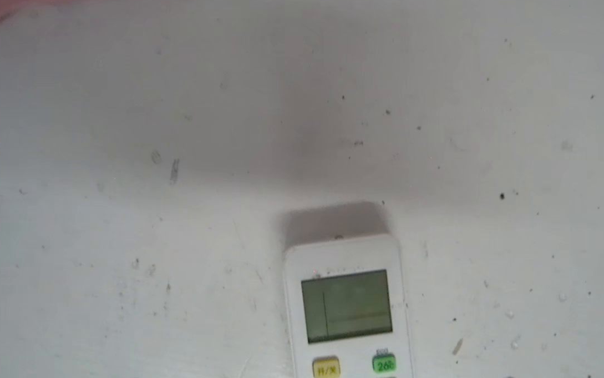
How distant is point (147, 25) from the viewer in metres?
0.18

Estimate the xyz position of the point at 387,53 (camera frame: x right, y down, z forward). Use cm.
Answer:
(4.1, -6.1, 17.6)

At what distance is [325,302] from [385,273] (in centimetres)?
2.9

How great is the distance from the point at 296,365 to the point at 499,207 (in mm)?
117

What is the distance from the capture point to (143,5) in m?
0.18

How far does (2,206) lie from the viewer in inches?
7.17

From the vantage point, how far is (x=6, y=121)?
0.18 m

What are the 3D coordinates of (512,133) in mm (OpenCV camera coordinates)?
(101, -25, 175)

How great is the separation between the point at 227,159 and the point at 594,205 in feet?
0.58

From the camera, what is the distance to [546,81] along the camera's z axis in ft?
0.57

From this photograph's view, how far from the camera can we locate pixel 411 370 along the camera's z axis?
16.6 centimetres

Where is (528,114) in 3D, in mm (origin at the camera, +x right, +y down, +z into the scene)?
(109, -34, 175)

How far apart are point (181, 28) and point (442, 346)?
189 millimetres

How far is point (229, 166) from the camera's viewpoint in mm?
179

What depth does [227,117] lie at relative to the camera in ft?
0.59

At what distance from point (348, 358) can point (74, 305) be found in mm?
130

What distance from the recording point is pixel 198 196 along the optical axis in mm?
180

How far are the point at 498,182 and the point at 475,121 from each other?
2.9cm
